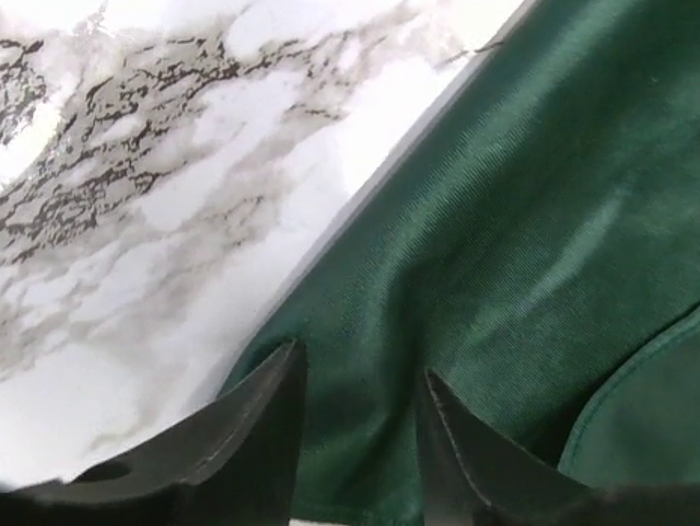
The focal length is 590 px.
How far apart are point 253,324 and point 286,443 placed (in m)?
0.042

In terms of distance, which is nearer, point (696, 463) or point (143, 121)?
point (143, 121)

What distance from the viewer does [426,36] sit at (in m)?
0.133

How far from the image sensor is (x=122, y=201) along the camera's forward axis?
5.29 inches

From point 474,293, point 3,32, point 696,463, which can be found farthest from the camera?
point 696,463

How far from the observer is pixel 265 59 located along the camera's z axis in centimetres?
12.8

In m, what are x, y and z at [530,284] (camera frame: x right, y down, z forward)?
(0.050, 0.006, 0.162)

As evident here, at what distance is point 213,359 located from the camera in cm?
15.5

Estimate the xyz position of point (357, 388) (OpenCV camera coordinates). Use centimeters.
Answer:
(0.2, 3.5, 16.2)

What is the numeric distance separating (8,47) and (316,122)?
6.1cm

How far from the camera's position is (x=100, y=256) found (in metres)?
0.138

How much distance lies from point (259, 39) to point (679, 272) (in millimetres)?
136

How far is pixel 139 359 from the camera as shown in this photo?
0.151 meters

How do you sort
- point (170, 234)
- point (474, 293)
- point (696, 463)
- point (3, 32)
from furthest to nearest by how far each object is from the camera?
point (696, 463)
point (474, 293)
point (170, 234)
point (3, 32)

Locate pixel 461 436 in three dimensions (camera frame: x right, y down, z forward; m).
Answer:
(0.018, 0.028, 0.094)

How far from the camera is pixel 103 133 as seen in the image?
0.128m

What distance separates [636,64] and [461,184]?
51 mm

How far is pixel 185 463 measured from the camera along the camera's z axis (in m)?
0.085

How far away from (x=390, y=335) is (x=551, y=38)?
8.1 cm

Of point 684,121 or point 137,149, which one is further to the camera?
point 684,121

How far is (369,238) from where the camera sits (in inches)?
5.72

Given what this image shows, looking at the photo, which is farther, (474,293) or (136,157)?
(474,293)

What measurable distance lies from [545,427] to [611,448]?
31 mm
